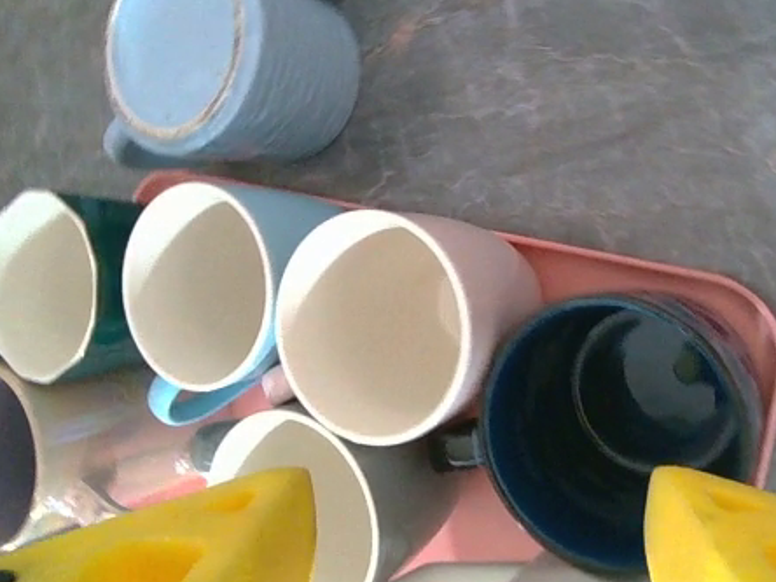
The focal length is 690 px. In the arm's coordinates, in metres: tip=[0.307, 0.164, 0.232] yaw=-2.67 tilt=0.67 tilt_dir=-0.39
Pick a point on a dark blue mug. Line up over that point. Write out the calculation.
Dark blue mug: at (621, 423)
Where the gripper would land: (715, 345)
Gap right in the image ≈ -0.038 m
Gap up in the image ≈ -0.035 m
Image right, in the arm's axes = (cos(yaw), sin(yaw)) = (cos(-2.67), sin(-2.67)) = (-0.891, -0.454)
Image up, in the arm's axes = (-sin(yaw), cos(yaw)) = (0.454, -0.891)
Move = gap right × image right + gap up × image up = -0.038 × (-0.891, -0.454) + (-0.035) × (0.454, -0.891) = (0.018, 0.048) m
New position = tip + move = (0.307, 0.164) + (0.018, 0.048) = (0.325, 0.212) m
Length of the move = √(0.018² + 0.048²) = 0.051 m
Lined up before moving (within 0.02 m)? 0.051 ≥ 0.02, so no
